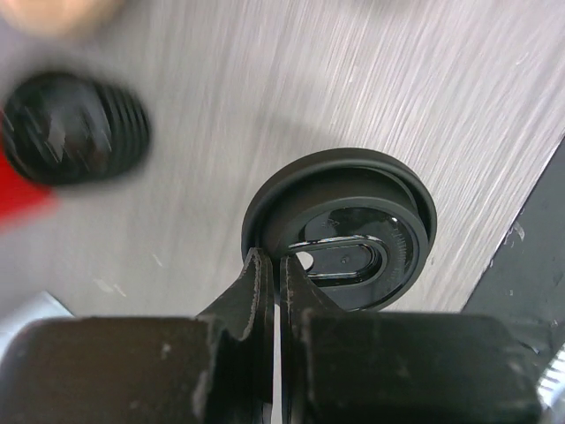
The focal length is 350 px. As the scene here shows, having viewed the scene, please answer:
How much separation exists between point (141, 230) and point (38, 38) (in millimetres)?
179

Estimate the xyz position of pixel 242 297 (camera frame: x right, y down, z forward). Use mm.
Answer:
(-11, 22, 91)

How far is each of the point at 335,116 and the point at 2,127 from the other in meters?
0.243

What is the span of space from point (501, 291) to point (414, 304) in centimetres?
7.8

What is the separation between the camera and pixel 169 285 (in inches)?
13.49

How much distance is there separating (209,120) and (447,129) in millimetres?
194

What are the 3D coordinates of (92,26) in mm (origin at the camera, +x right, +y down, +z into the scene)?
(-128, -126, 230)

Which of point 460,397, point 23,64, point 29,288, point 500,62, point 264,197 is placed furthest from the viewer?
point 29,288

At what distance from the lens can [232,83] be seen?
0.280m

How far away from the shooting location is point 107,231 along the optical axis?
0.331m

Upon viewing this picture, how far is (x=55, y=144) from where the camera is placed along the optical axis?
25.3 centimetres

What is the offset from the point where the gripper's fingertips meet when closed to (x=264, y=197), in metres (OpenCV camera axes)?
(-0.004, -0.025, -0.011)

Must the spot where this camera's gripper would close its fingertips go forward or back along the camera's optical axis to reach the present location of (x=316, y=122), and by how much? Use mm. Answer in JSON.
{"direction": "forward", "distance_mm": 135}

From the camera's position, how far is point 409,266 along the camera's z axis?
152mm

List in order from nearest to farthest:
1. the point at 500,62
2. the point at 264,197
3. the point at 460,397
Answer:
the point at 460,397 → the point at 264,197 → the point at 500,62

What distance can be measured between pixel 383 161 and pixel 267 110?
0.561 feet

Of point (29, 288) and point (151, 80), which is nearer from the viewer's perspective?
point (151, 80)

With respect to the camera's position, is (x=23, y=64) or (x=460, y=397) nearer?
(x=460, y=397)

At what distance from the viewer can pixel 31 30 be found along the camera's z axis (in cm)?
22.1

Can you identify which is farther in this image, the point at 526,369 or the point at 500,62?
the point at 500,62

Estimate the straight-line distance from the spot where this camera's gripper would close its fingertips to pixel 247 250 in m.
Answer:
0.012

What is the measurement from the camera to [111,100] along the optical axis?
9.38 inches

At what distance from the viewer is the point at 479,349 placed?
1.27 inches

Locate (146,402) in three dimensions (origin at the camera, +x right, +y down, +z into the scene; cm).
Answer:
(-1.2, 1.6, 2.9)

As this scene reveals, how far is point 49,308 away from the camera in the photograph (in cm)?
34.9

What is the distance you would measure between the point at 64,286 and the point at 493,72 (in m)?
0.436

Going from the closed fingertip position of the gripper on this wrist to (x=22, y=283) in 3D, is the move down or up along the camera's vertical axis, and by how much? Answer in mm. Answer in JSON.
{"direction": "down", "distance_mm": 55}
